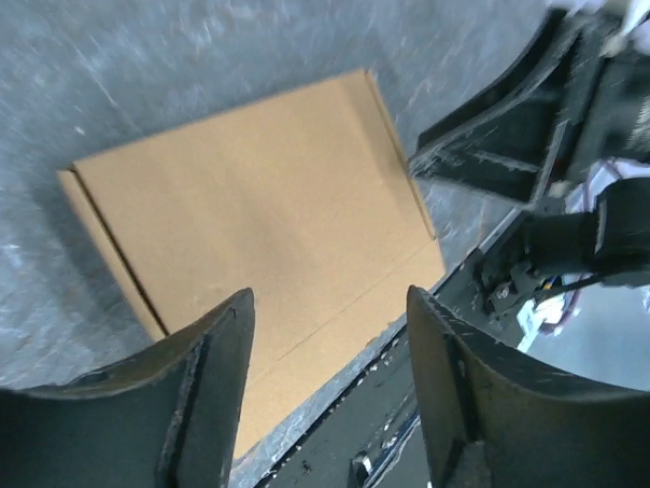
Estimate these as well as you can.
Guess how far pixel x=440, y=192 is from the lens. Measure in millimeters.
376mm
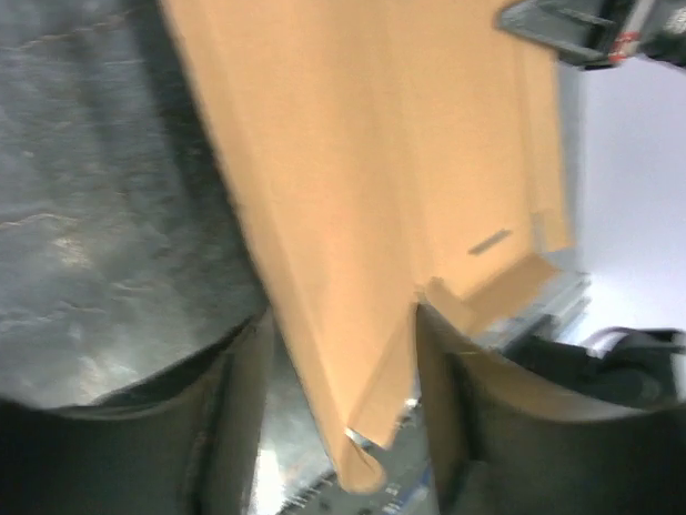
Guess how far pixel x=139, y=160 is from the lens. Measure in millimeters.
165mm
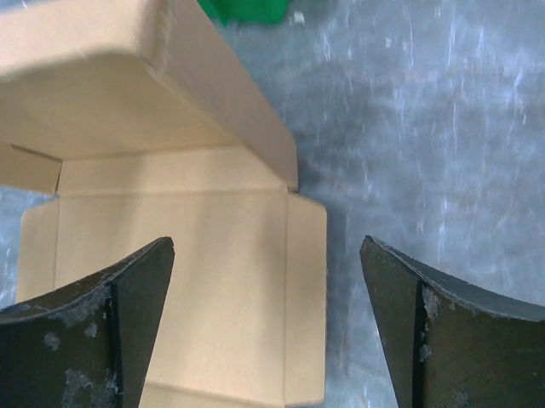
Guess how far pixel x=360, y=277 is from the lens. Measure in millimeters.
206mm
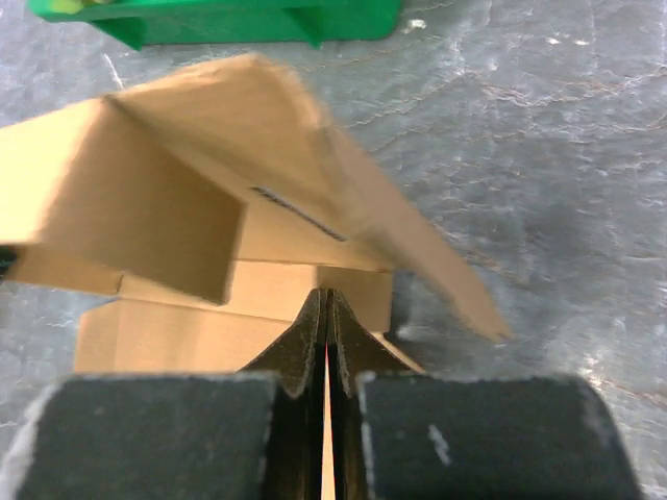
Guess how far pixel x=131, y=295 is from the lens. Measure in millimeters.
265mm
